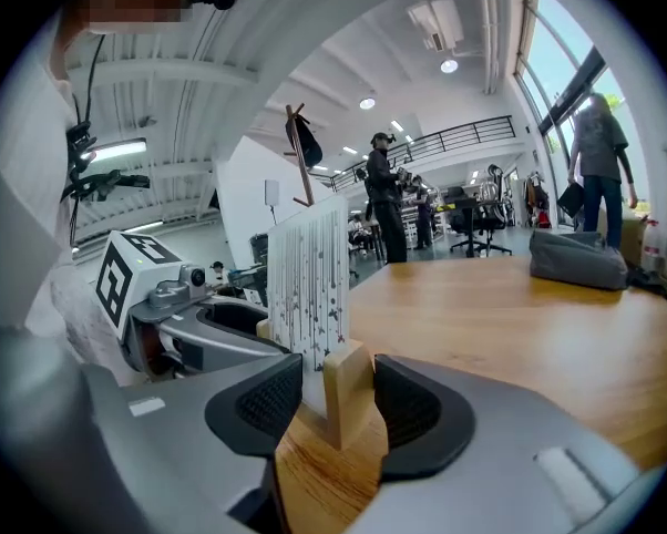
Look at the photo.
> hey which is further back, point (267, 400) or point (298, 319)
My answer is point (298, 319).
> Tell me the distance from the viewpoint to point (376, 326).
Its depth is about 36 cm.
> For this image, is the camera closer to point (461, 151) or not, when compared with point (232, 193)? (yes/no)
no
> Less than 880 cm between the lens and point (475, 168)? (yes/no)
yes
> Checking: how far is point (474, 145) from my camera right now?
About 336 cm.
> What is the direct line distance between point (376, 326) and point (267, 400)?
Best guess: 33 cm.
